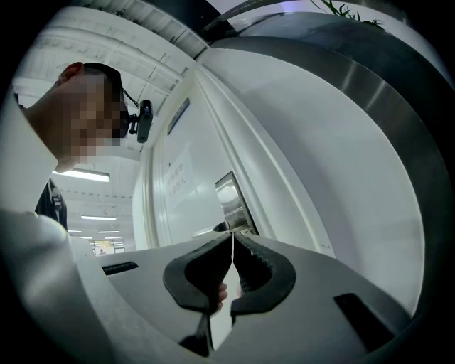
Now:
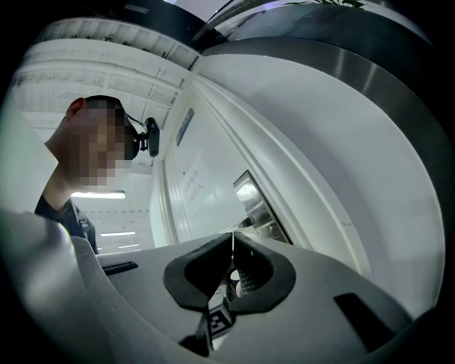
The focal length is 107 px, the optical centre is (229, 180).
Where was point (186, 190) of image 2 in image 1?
[169, 182]
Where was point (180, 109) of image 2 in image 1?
[177, 98]
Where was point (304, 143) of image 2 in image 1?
[293, 151]
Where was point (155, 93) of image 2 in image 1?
[155, 77]
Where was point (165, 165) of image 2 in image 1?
[153, 153]
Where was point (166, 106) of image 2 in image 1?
[163, 93]
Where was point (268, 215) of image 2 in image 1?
[245, 221]
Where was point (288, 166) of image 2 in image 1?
[272, 173]
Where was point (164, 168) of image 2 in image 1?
[152, 156]
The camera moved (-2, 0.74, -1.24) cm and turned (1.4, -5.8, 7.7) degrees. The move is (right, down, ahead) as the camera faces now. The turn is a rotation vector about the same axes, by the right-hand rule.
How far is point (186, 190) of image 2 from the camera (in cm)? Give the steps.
In image 1: (169, 182)
Lens distortion: too large to triangulate
Depth by eye ≈ 59.4 cm
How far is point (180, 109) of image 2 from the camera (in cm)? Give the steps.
In image 1: (177, 98)
Lens distortion: too large to triangulate
Depth by eye ≈ 81.3 cm
